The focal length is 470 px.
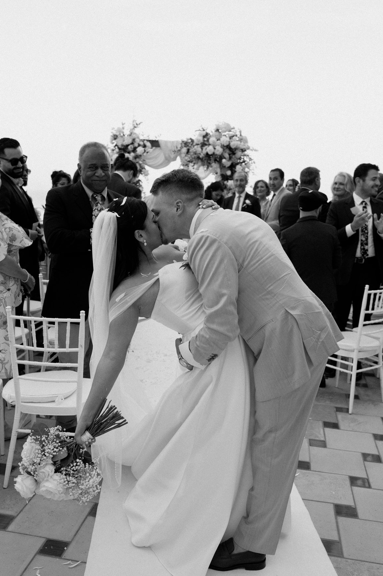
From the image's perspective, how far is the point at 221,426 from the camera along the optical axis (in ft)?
5.95

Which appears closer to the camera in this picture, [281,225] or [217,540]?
[217,540]

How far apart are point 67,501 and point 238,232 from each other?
197cm

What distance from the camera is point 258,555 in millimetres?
1840

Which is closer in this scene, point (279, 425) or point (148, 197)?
point (279, 425)

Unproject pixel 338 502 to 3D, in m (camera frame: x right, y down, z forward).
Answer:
(0.89, 1.30, 2.88)

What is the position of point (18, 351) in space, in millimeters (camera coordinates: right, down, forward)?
(-1598, 586, 4279)

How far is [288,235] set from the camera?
438 cm

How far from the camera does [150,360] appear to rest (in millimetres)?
3739

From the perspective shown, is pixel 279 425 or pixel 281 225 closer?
pixel 279 425

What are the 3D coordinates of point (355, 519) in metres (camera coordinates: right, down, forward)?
(0.95, 1.33, 2.74)

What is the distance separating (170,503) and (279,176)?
6637 mm

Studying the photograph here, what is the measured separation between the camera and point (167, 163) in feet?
36.6

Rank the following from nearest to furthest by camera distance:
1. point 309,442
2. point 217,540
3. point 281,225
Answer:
point 217,540 < point 309,442 < point 281,225

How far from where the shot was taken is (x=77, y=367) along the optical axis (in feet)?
9.11

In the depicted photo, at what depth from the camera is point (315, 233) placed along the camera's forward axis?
4.27 metres

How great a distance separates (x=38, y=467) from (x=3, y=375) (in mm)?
1764

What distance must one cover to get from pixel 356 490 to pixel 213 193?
5.45 m

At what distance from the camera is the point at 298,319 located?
174 centimetres

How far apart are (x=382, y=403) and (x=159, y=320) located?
3254 mm

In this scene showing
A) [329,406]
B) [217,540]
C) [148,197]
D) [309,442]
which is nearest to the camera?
[217,540]

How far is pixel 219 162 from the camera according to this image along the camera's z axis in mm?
7445

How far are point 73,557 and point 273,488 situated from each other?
1.17 metres
